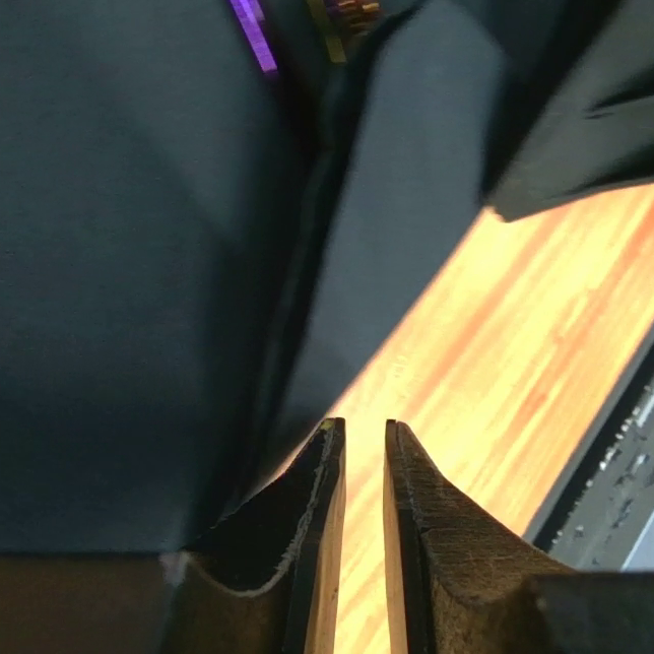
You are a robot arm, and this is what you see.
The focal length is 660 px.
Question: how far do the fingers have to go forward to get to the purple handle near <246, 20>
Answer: 3.8 centimeters

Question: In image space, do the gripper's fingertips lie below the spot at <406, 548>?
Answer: No

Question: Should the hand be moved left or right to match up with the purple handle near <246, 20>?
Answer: Left

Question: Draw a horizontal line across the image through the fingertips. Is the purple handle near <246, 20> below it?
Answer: No

